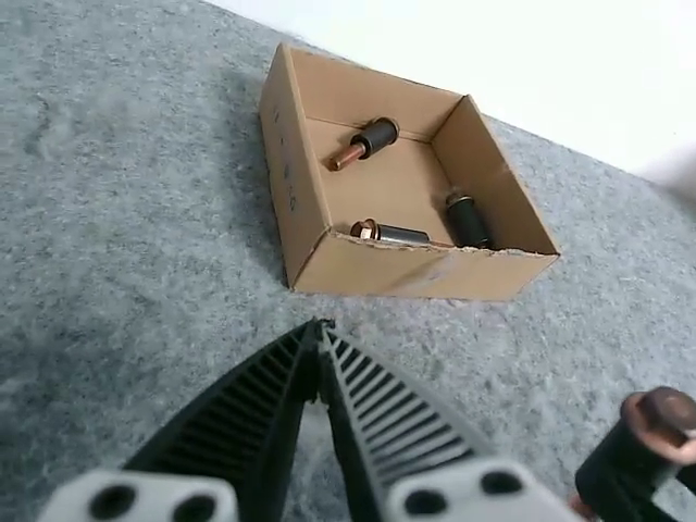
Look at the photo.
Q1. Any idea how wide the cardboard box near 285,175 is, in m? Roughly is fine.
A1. 0.16 meters

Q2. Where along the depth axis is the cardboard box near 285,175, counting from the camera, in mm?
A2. 266 millimeters

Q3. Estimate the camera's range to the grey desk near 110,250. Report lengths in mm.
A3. 222 millimeters

